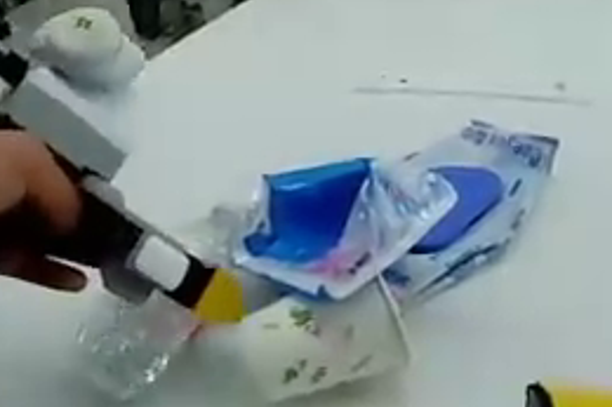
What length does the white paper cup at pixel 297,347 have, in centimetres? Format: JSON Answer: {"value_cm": 8.4}
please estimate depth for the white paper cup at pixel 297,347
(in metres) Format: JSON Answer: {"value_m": 0.241}
